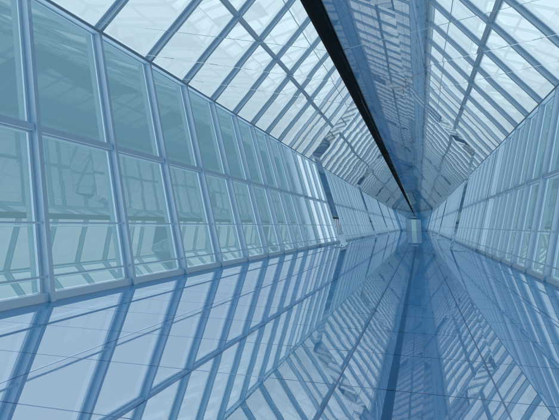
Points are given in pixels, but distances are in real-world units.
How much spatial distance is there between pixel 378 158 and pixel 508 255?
9.18 metres

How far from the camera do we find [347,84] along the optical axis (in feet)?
32.7

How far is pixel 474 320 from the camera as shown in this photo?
633 cm

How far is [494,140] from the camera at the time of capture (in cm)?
2077

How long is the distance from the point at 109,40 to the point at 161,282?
15.4 ft

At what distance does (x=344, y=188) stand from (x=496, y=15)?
115 ft

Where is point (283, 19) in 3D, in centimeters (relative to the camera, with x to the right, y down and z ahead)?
(6, -250, 643)

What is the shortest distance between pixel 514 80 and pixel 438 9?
19.0 ft

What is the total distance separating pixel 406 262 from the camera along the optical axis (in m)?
15.6

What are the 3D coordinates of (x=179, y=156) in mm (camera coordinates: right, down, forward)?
(-6976, -3637, 35514)

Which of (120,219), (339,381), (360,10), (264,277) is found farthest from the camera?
(264,277)

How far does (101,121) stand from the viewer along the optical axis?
41610mm

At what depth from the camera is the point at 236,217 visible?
1480 centimetres

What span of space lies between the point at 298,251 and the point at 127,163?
22.7 metres

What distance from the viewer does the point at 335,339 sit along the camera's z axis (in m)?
5.13

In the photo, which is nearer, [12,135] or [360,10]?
[360,10]

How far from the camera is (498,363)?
14.5 feet

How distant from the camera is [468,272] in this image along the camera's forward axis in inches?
492

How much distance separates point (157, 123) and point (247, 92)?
254 cm

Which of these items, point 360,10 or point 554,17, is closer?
point 360,10

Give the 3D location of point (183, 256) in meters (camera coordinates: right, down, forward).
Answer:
(-1.92, 0.87, 10.80)

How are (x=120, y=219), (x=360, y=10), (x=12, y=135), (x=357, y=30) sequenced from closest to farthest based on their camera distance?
(x=360, y=10) < (x=357, y=30) < (x=120, y=219) < (x=12, y=135)
